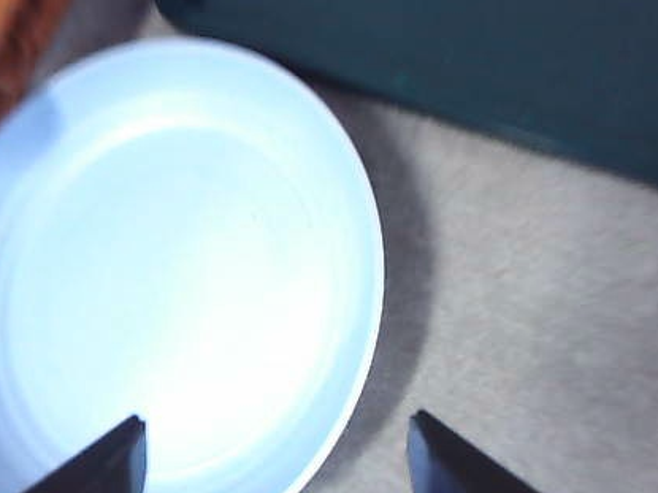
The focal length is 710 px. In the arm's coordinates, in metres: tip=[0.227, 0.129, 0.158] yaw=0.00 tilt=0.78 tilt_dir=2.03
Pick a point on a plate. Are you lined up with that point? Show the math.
Plate: at (151, 282)
Going straight down, the gripper lands at: (434, 466)
Gap right in the image ≈ -0.109 m
Gap up in the image ≈ 0.072 m
Image right, in the arm's axes = (cos(yaw), sin(yaw)) = (cos(0.00), sin(0.00)) = (1.000, 0.000)
Image up, in the arm's axes = (-sin(yaw), cos(yaw)) = (0.000, 1.000)
Move = gap right · image right + gap up · image up = -0.109 · (1.000, 0.000) + 0.072 · (0.000, 1.000) = (-0.109, 0.072) m
New position = tip + move = (0.227, 0.129) + (-0.109, 0.072) = (0.118, 0.201) m
Distance to move = √((-0.109)² + 0.072²) = 0.131 m
Lined up (within 0.02 m)? 0.131 ≥ 0.02, so no
